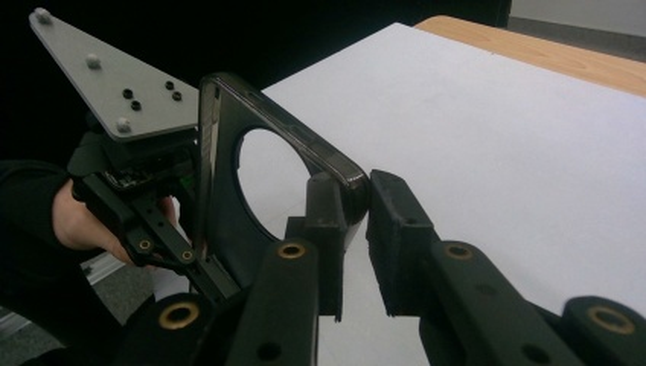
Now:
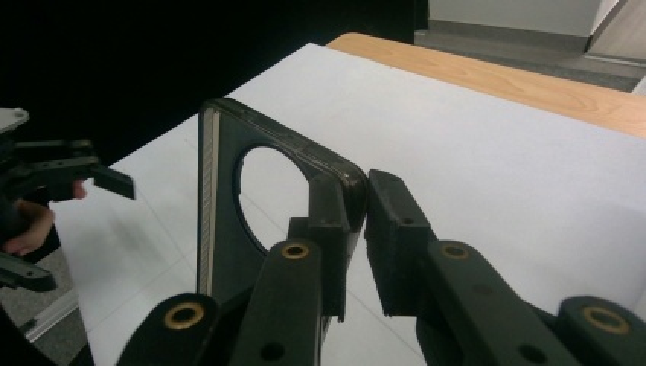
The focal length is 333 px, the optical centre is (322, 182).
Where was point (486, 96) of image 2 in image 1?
[619, 93]
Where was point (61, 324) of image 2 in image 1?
[112, 276]
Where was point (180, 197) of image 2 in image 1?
[255, 166]
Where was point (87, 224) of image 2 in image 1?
hidden
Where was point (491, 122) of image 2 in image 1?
[627, 123]
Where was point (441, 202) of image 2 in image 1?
[562, 207]
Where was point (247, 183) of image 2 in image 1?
hidden
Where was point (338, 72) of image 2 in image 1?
[431, 54]
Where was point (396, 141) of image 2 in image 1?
[503, 133]
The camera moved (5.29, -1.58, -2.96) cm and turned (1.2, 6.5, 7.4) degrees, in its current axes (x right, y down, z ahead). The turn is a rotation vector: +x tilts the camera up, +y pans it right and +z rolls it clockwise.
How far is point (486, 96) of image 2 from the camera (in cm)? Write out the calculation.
In image 1: (619, 93)
Lens distortion: small
Corrected for the turn = (619, 93) rotated by (-1.2, -6.5, -7.4) degrees = (544, 76)
Disparity in x = 544 - 486 = 58 px
Pixels from centre = 544 - 322 = 222 px
Depth = (focal length * move right - pixels from centre * move ahead) / disparity = (333 * 5.29 - 222 * (-2.96)) / 58 = (1761.57 - (-657.12)) / 58 = 2418.69 / 58 = 41.7 cm
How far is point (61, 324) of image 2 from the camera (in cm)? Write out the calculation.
In image 1: (112, 276)
Lens distortion: small
Corrected for the turn = (112, 276) rotated by (-1.2, -6.5, -7.4) degrees = (69, 323)
Disparity in x = 69 - 61 = 8 px, too small to triangulate
Estimated depth ≈ 108.6 cm
